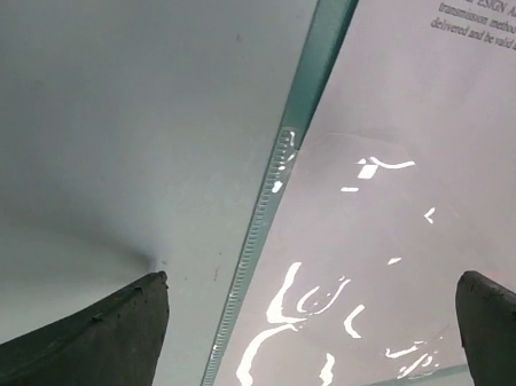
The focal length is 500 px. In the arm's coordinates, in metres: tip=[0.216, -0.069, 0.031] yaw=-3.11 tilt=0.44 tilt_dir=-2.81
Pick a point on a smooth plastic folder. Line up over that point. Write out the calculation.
Smooth plastic folder: pixel (327, 52)
Spot straight below the gripper: (281, 230)
Error right in the image ~ 0.015 m
Error up in the image ~ 0.060 m
Image right, in the arm's axes = (cos(yaw), sin(yaw)) = (cos(-3.11), sin(-3.11)) = (-1.000, -0.032)
Image up, in the arm's axes = (-sin(yaw), cos(yaw)) = (0.032, -1.000)
Move = error right * image right + error up * image up = 0.015 * (-1.000, -0.032) + 0.060 * (0.032, -1.000) = (-0.013, -0.060) m
Target = tip + move = (0.216, -0.069) + (-0.013, -0.060) = (0.203, -0.129) m
Length of the move = sqrt((-0.013)**2 + (-0.060)**2) = 0.061 m
Lined up before the move (within 0.02 m)? 0.061 >= 0.02, so no
